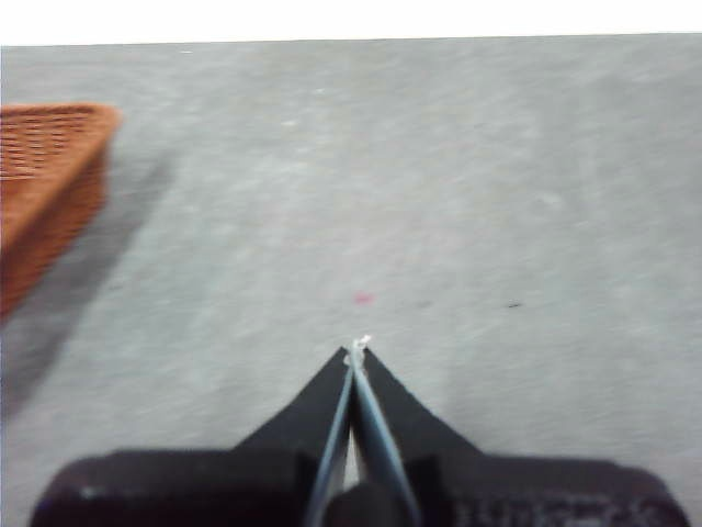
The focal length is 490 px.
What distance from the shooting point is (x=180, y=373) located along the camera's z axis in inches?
10.36

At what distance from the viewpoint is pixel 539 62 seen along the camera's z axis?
582 millimetres

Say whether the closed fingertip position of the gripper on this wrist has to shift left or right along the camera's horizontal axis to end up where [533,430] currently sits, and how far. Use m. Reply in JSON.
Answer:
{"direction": "right", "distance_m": 0.081}

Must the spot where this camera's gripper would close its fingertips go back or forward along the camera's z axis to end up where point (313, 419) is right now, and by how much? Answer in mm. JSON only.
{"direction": "back", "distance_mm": 45}

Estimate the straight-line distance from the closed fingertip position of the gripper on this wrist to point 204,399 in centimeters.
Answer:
14.8

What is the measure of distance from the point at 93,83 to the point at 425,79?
1.286ft

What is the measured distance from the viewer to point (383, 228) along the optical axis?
1.147ft

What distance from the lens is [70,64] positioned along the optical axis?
651 mm

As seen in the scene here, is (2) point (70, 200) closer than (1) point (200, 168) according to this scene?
Yes

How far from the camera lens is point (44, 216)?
11.91 inches

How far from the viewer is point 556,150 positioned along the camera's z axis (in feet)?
1.383

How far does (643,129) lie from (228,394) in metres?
0.415

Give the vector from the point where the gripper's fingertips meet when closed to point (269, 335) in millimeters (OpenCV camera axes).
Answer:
(-51, 16, 146)

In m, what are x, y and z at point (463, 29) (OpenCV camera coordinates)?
(0.138, -0.309, 0.660)

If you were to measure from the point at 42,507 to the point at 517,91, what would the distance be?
0.546 meters

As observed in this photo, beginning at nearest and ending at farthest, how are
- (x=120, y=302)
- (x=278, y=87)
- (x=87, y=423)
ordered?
(x=87, y=423), (x=120, y=302), (x=278, y=87)

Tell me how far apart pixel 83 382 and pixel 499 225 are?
273 millimetres

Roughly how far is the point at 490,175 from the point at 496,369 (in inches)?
7.56

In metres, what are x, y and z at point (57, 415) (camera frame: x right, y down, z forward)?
(-0.151, 0.077, 0.248)

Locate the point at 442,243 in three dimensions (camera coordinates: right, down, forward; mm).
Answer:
(56, -13, 336)

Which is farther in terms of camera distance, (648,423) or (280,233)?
(280,233)

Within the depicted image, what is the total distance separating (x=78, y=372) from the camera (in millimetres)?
267

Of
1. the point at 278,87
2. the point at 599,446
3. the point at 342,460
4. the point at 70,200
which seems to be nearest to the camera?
the point at 342,460

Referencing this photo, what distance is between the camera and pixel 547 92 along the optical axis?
0.513 m

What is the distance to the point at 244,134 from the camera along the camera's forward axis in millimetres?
474

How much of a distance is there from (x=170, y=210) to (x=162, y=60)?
0.361m

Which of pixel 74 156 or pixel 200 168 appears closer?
pixel 74 156
